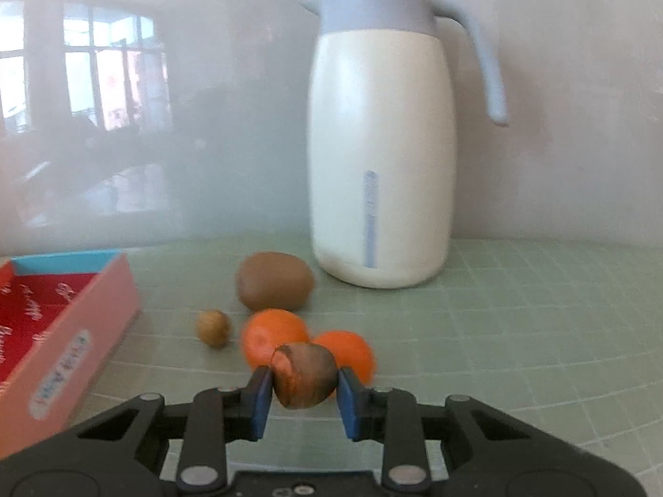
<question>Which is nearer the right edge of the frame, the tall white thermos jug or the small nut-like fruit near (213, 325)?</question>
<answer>the tall white thermos jug</answer>
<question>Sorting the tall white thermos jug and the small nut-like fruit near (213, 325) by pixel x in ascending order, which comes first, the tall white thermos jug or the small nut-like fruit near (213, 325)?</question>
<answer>the small nut-like fruit</answer>
